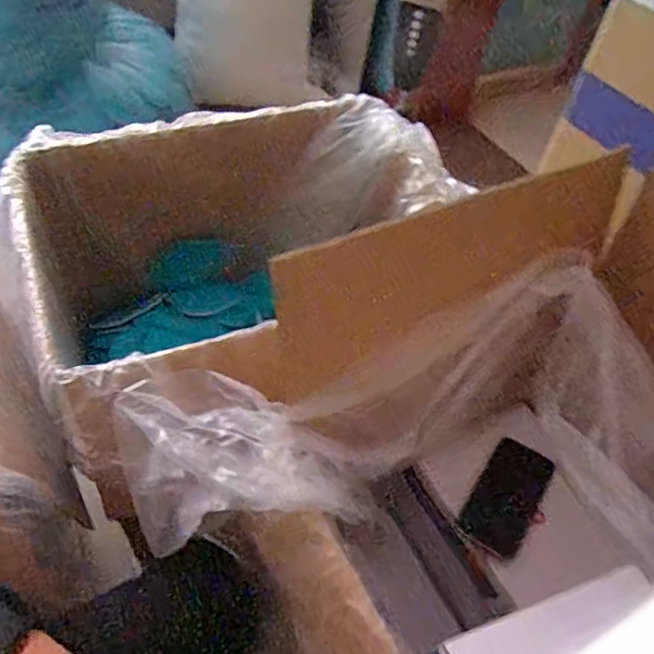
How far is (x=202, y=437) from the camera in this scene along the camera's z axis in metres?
0.544

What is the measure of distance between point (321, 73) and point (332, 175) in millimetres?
1452

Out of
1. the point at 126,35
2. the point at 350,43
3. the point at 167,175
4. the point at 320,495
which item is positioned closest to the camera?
the point at 320,495

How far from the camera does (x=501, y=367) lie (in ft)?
1.978

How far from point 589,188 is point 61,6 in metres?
1.385

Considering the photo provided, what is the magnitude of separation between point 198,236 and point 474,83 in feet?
2.234

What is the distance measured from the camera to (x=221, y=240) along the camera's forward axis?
3.349 feet

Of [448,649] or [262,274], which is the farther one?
[262,274]

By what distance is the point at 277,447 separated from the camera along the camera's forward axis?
53.5 centimetres

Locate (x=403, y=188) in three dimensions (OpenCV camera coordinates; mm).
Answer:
(112, -206, 887)

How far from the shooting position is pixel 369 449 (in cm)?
59.3

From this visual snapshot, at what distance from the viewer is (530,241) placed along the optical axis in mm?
548

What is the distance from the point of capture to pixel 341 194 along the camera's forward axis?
99.7cm

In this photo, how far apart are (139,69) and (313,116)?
85.9 centimetres

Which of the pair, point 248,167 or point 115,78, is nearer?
point 248,167

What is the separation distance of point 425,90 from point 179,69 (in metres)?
0.805

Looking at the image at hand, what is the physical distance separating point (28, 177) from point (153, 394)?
454 millimetres

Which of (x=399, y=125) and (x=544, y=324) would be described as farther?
(x=399, y=125)

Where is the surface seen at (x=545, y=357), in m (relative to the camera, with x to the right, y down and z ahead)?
(0.216, 0.030, 0.597)

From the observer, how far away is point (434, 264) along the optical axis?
0.559m

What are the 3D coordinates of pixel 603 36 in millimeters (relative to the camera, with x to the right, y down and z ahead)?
(287, -303, 636)

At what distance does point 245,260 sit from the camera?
106.0cm

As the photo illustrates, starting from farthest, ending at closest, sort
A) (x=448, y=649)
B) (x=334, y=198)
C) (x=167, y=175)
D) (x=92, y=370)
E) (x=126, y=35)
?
1. (x=126, y=35)
2. (x=334, y=198)
3. (x=167, y=175)
4. (x=92, y=370)
5. (x=448, y=649)
